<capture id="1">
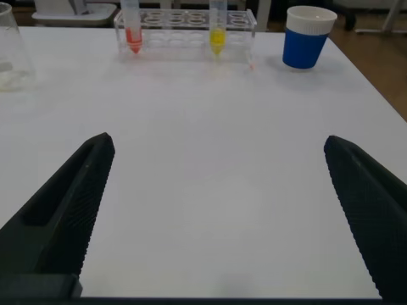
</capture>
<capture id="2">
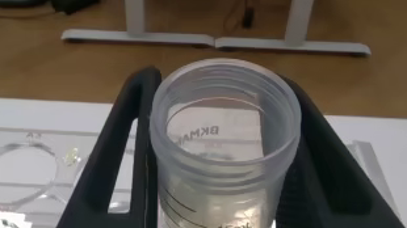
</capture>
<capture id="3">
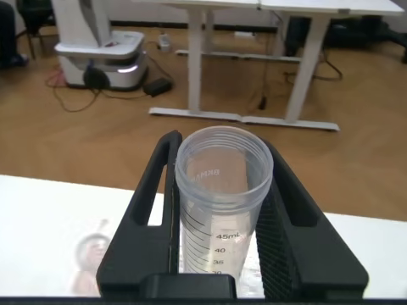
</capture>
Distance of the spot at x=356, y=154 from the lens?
1.572 m

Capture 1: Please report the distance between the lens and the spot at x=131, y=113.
0.392 m

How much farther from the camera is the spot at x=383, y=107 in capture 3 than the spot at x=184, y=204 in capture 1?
1.653 m

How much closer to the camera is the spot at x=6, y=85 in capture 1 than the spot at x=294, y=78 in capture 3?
1.788 m

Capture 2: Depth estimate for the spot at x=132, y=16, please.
1.564 m

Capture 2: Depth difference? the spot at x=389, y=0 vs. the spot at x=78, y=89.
0.618 m

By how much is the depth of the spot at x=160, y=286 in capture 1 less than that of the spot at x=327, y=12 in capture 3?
0.985 m

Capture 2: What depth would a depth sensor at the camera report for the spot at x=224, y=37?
1.665 m

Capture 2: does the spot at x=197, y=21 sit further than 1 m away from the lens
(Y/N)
Y

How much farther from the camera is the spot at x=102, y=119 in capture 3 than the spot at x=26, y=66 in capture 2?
0.240 m

